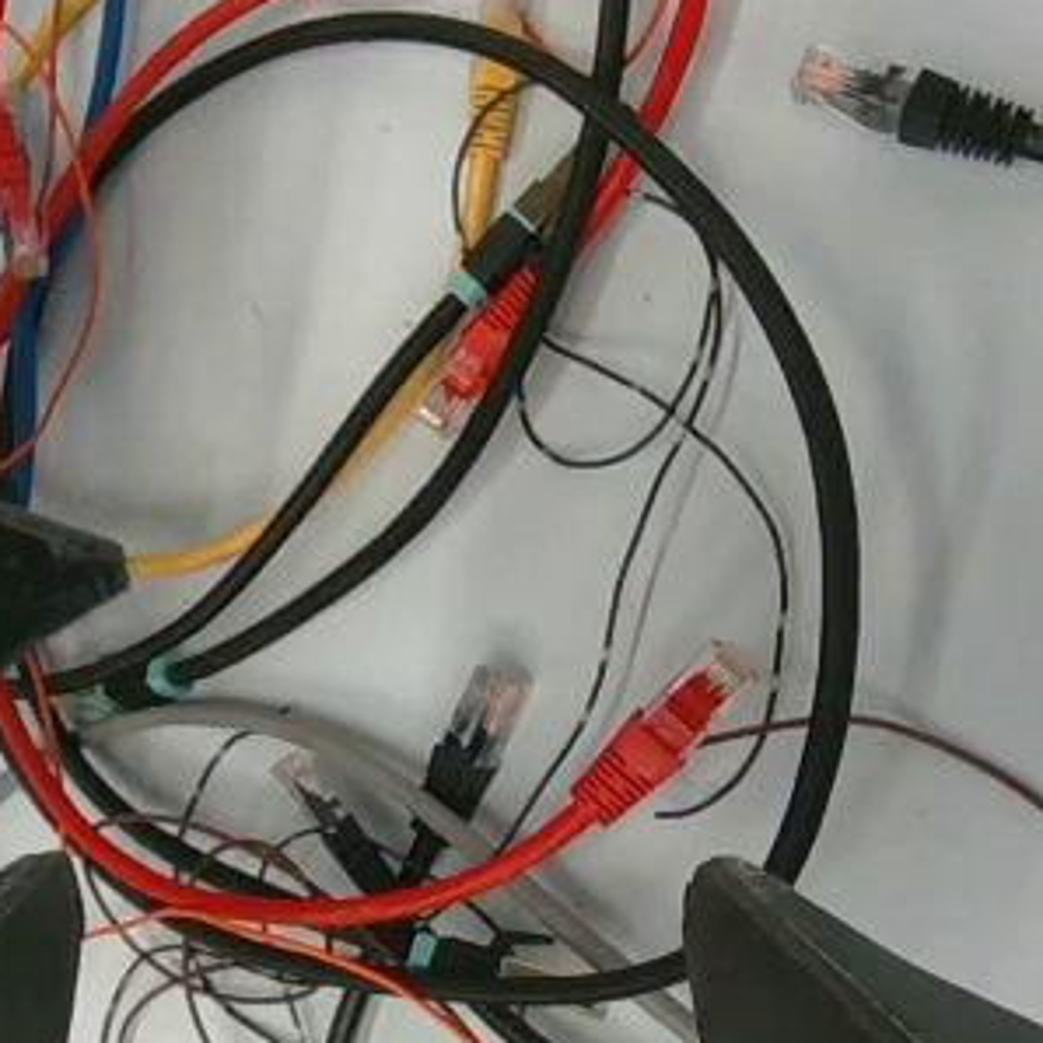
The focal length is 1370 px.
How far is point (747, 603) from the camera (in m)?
0.286
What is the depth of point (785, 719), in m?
0.282
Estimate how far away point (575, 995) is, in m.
0.268
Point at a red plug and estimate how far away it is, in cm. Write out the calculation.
Location: (659, 740)
Opposite edges: (592, 818), (737, 652)
Span in the image = √((737 − 592)² + (818 − 652)²) = 220 px
Physical span ≈ 4.3 cm
Distance from the camera = focal length × physical span ÷ span in the image = 1370 × 4.3 ÷ 220 = 26.8 cm
